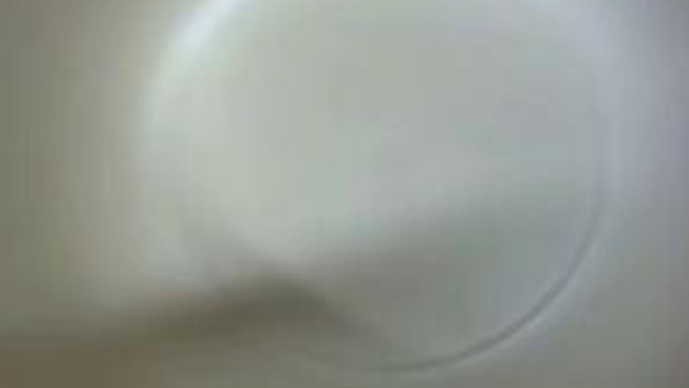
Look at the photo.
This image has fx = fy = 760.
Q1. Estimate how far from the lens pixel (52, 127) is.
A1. 15.4 cm, roughly.

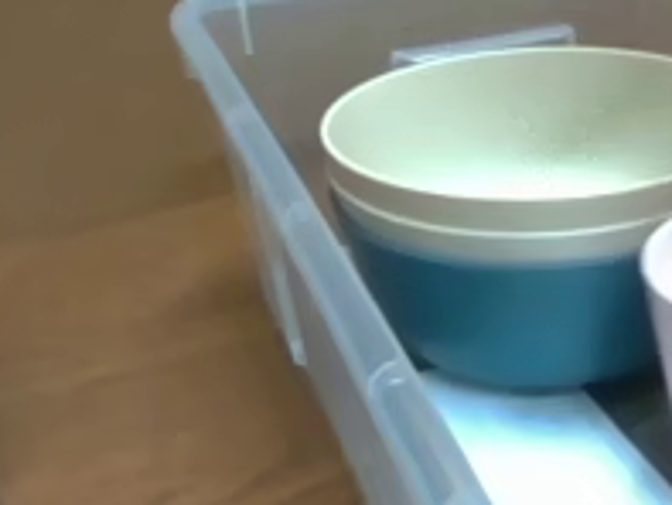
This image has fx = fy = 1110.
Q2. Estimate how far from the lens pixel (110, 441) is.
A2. 44.0 cm, roughly.

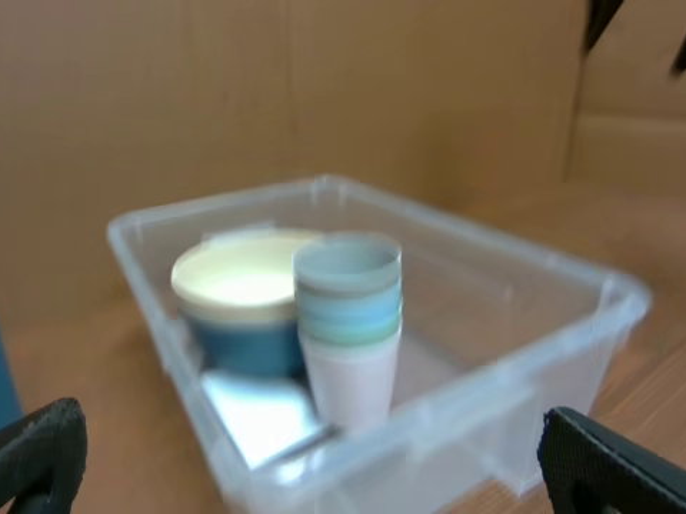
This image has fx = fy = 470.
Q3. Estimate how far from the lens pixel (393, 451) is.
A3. 21.3 cm, roughly.

